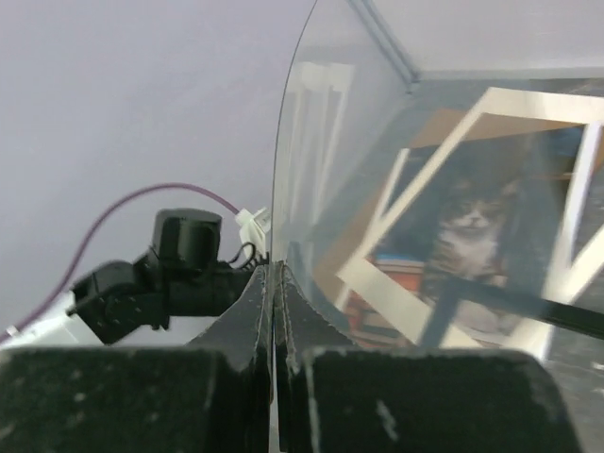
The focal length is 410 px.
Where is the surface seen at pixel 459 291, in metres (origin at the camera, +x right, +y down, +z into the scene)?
(0.199, 0.082, 0.530)

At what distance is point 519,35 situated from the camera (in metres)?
0.631

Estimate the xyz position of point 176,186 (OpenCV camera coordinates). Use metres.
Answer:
(-0.226, -0.072, 0.719)

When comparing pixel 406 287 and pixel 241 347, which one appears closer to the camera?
pixel 241 347

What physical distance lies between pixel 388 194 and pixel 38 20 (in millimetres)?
596

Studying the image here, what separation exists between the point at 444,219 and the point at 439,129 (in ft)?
0.644

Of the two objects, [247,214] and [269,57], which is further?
[269,57]

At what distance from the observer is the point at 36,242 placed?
63.2cm

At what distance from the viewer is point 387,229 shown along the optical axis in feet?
2.189

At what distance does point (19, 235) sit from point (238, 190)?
0.373m

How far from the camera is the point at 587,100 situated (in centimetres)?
56.0

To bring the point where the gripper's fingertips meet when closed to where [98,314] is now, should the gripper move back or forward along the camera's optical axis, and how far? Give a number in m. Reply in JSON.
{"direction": "forward", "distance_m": 0.230}

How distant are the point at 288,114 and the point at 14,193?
48.2 centimetres

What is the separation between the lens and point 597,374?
1.295 ft

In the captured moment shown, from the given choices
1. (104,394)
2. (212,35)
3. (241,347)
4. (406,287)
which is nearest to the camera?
(104,394)

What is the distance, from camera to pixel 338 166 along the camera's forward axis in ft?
2.689

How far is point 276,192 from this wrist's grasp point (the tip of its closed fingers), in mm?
653

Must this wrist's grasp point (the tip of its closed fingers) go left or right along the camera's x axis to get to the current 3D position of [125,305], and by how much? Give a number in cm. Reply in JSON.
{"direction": "left", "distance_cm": 16.2}

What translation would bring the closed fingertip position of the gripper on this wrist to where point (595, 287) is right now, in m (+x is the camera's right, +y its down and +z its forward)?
(0.313, 0.046, 0.286)

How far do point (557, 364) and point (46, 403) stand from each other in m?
0.492

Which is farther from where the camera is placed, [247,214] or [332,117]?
[332,117]

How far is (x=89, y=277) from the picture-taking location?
414 mm

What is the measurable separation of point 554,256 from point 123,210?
63.4 centimetres

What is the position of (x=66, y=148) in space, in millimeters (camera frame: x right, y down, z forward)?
(-371, -123, 618)

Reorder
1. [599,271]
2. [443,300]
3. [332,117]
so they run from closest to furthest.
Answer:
1. [599,271]
2. [443,300]
3. [332,117]

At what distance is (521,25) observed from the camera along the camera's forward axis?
615mm

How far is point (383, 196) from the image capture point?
70.5 cm
